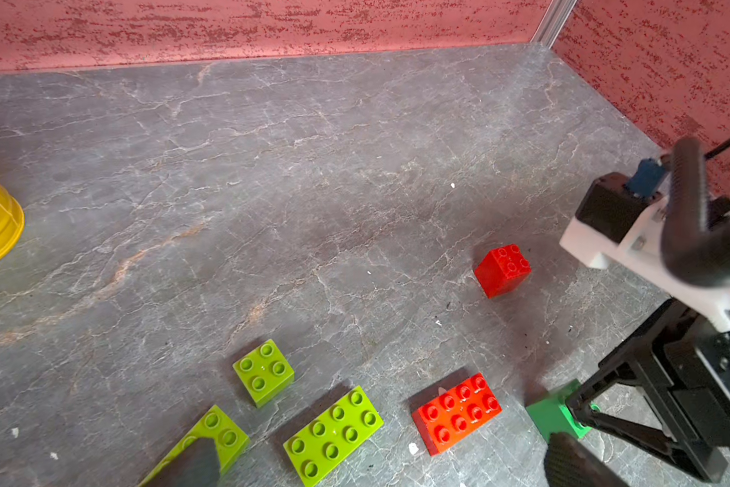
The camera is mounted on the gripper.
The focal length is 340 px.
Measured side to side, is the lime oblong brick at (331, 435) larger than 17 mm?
Yep

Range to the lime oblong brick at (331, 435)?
231 mm

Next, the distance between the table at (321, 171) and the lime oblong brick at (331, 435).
261 mm

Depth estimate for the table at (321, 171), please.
386 mm

